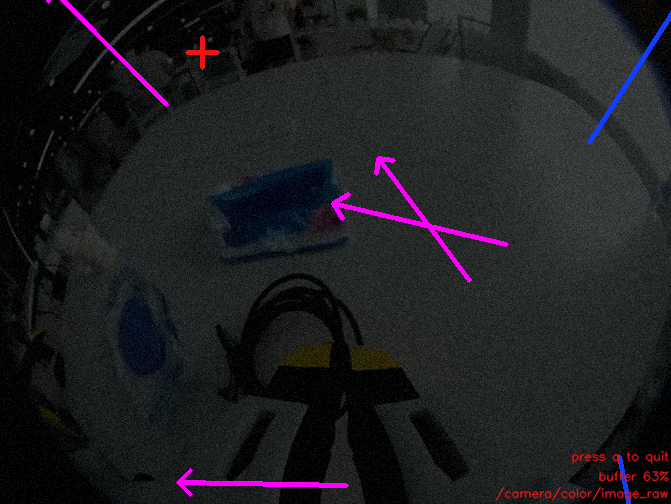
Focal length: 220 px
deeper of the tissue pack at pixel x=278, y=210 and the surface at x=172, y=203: The surface at x=172, y=203
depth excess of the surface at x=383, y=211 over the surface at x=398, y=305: 0.045 metres
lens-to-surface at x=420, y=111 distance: 0.304 metres
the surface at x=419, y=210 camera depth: 0.202 metres
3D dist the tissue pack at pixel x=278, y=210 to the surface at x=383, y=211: 0.101 metres
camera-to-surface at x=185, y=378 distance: 0.142 metres
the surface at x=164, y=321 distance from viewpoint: 0.164 metres
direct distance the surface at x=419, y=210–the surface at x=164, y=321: 0.280 metres
